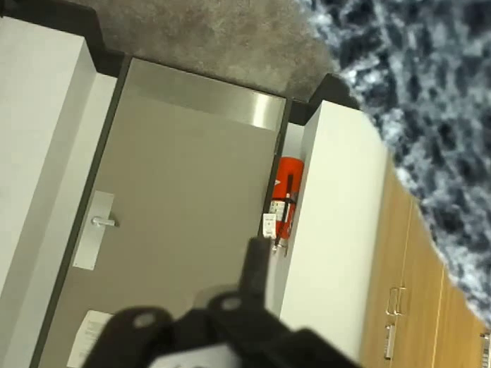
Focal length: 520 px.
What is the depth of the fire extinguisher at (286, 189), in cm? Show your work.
Physical span ≈ 44.2 cm
Endpoints: (275, 246), (293, 158)
Span in the image = √((293 − 275)² + (246 − 158)²) = 90 px
Depth = focal length × physical span / span in the image = 520 × 44.2 / 90 = 255.4 cm
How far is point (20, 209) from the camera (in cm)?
211.2
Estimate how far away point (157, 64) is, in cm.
271.5
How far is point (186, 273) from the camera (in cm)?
240.5
